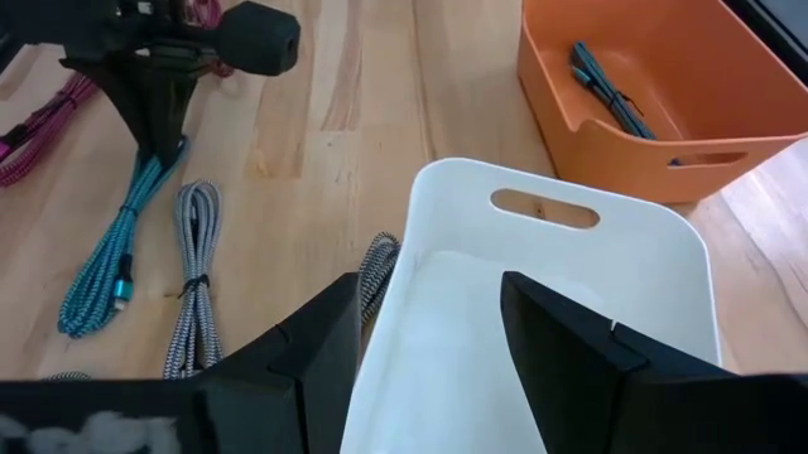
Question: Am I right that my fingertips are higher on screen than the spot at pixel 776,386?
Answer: yes

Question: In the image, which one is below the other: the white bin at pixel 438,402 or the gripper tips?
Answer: the white bin at pixel 438,402

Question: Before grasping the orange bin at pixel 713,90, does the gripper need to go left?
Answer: no

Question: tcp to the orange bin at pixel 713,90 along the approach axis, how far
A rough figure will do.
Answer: 0.23 m

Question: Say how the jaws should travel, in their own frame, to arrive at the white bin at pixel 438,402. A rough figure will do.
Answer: right by 0.01 m, then down by 0.11 m, then forward by 0.08 m

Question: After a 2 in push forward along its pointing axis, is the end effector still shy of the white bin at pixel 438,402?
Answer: yes

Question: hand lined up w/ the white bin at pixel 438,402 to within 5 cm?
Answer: no

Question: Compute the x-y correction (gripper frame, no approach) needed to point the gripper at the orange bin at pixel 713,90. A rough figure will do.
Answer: right by 0.23 m, then up by 0.04 m

